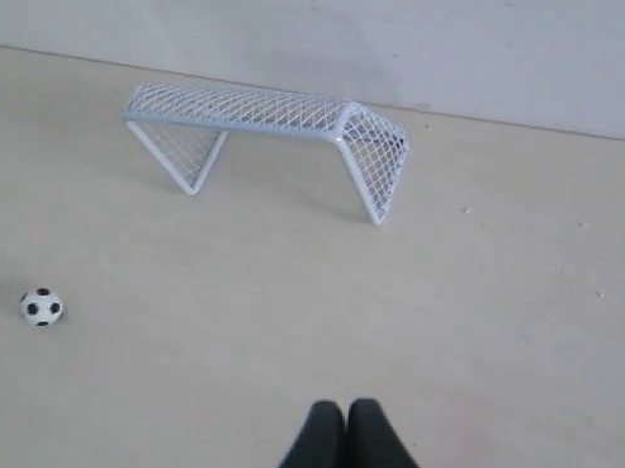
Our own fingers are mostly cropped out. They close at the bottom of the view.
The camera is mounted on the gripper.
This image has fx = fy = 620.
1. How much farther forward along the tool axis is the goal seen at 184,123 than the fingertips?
15.3 in from the fingertips.
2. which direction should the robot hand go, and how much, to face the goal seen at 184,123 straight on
The move is 4.8 in to the left and 0.6 in up.
